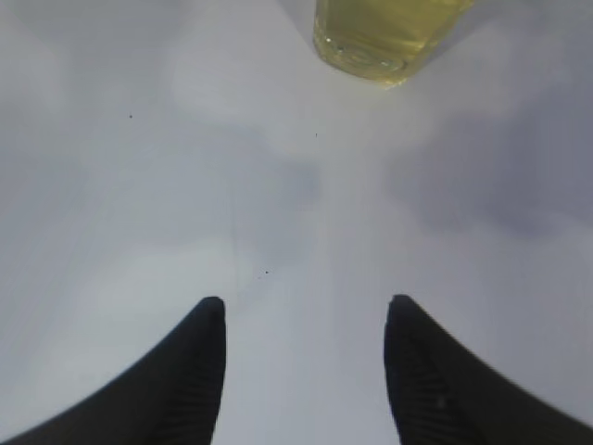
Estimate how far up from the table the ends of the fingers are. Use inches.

5.3 inches.

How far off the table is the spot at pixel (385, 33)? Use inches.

2.2 inches.

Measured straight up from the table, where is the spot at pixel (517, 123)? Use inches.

0.0 inches.

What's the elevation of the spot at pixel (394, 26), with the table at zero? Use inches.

2.5 inches.

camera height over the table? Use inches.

10.0 inches.

